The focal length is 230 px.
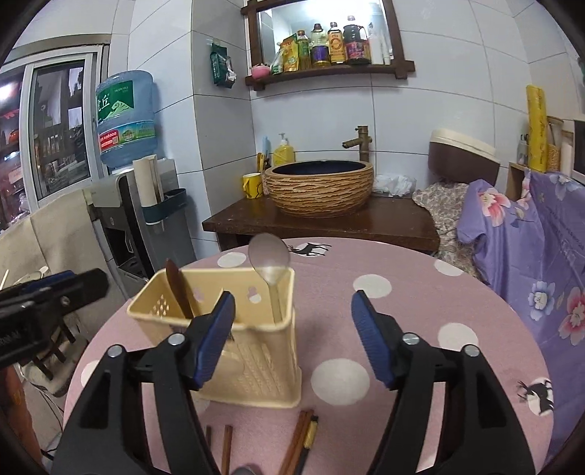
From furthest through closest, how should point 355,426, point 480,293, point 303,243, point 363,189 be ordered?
point 363,189, point 303,243, point 480,293, point 355,426

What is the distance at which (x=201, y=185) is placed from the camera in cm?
79.9

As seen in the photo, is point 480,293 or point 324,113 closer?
point 480,293

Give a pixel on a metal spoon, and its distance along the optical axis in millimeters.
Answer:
(269, 266), 184 millimeters

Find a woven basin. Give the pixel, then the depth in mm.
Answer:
(318, 190), 621 mm

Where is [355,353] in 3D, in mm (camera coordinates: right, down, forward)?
(83, 153, 263)

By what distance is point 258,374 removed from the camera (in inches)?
6.54

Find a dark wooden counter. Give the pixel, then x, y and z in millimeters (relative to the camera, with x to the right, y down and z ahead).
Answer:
(329, 223), at (109, -42, 656)

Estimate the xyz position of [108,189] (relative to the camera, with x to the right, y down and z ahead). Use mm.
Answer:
(-653, -169, 596)

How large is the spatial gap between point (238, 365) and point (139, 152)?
0.86m

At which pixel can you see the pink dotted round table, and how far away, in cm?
[421,304], 32.1 cm

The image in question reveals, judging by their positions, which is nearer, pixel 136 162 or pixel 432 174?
pixel 136 162

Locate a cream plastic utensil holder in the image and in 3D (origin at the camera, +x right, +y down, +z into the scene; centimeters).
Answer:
(240, 347), at (-3.7, 7.9, 14.6)

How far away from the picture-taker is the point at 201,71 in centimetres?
63.9

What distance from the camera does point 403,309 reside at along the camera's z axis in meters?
0.32

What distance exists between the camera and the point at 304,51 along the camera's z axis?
0.71 metres

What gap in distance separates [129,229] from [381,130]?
1069mm

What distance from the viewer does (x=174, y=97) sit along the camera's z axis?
0.67 metres

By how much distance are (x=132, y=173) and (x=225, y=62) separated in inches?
22.11

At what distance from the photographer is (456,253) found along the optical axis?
19.77 inches

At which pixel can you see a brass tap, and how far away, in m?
(361, 142), 0.804 m

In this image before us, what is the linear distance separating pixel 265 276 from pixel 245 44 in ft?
3.96

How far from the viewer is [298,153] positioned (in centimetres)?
101.7
